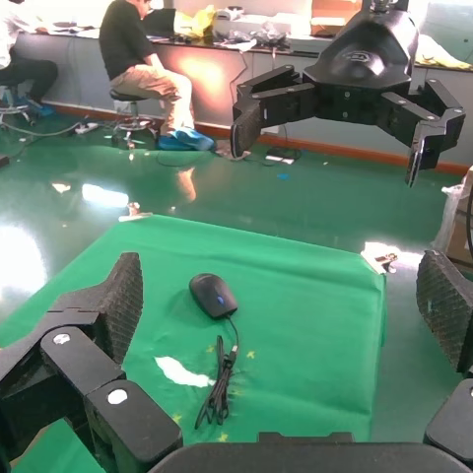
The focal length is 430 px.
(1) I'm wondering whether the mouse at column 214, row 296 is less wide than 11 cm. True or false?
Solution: true
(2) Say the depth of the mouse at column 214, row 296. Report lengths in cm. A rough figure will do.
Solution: approx. 73 cm
